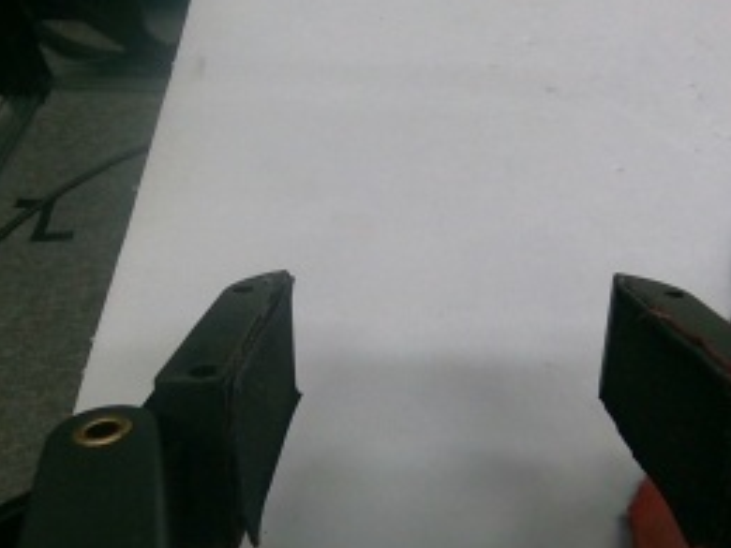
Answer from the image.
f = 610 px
What distance is point [66, 77] from the camera at (cm)? Answer: 126.0
Identify the one closer to the camera: point [529, 46] or point [395, 518]. Answer: point [395, 518]
How far from point [66, 77] is point [544, 487] (cm)? Answer: 138.2
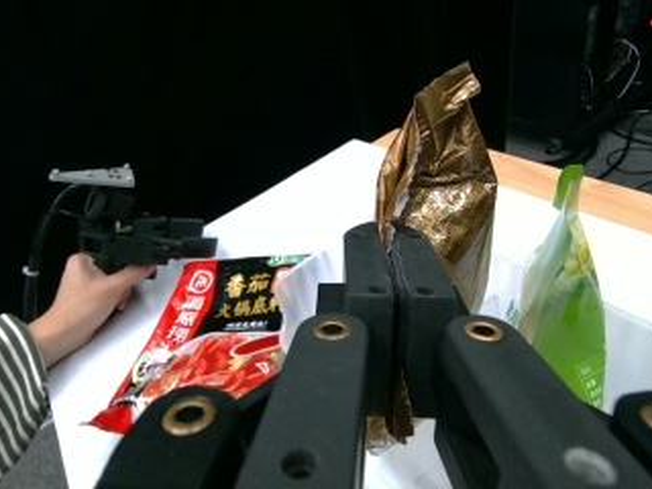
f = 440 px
What distance is point [198, 308] from the camera at (cm)? Answer: 44.9
Identify the one closer to the camera: point [363, 161] or point [170, 302]. Answer: point [170, 302]
How far from point [170, 302] is point [194, 157] (cm)? Answer: 78.1
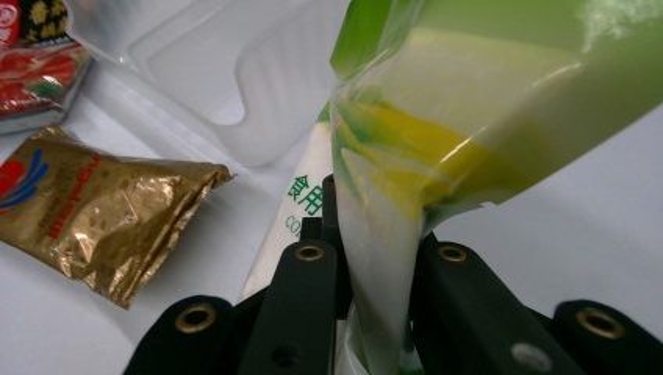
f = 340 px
What distance is point [394, 286] from the camera at (cm)? Answer: 7.2
Identify the one closer to the camera: point [88, 202] or point [335, 221]. Answer: point [335, 221]
How far from point [335, 221] is point [114, 327] (cm)? Answer: 17.1
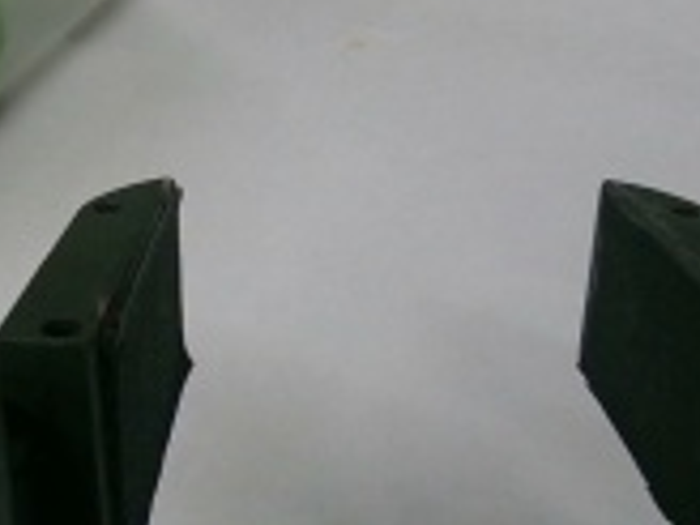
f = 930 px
What distance is point [198, 279] from the camera at (cm)? Answer: 16.6
Identify the one closer to the camera: point [343, 198] or point [317, 488]. Answer: point [317, 488]
How far from point [343, 198] is point [245, 446] (cm)? Answer: 5.7
